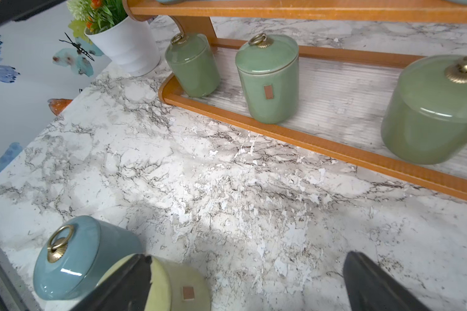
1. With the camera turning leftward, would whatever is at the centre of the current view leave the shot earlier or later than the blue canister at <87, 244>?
earlier
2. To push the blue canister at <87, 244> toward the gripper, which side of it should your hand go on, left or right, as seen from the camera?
left
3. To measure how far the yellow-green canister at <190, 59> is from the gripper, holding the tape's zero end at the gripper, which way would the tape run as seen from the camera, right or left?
left
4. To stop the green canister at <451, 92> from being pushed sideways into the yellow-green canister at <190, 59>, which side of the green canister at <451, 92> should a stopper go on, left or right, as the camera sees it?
left
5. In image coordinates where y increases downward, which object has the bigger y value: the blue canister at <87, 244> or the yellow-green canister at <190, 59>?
the blue canister
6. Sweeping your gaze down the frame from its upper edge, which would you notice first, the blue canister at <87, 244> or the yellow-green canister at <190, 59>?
the yellow-green canister
